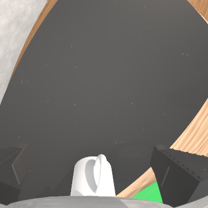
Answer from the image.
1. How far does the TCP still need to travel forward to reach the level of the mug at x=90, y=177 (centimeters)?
8.2 cm.
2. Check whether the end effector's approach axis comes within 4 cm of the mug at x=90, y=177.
No.
